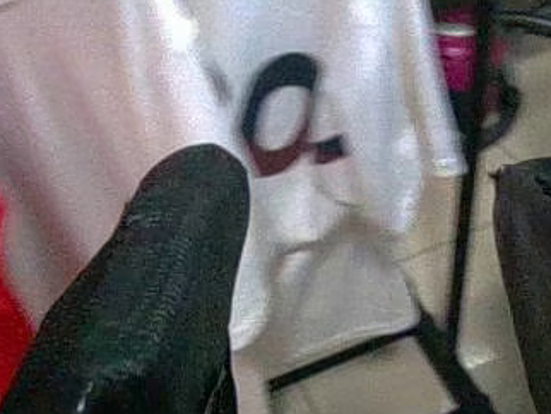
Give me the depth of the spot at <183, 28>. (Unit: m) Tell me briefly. 0.371 m or so.
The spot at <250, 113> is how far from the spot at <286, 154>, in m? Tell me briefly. Roughly 0.046 m in a straight line.
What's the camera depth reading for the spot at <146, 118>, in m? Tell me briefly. The depth is 0.419 m.
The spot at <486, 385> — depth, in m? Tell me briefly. The camera is 0.954 m from the spot at <486, 385>.
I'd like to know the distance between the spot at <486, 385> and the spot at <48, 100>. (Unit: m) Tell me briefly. Just about 0.735 m.
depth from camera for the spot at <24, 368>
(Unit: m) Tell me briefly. 0.066 m or so.
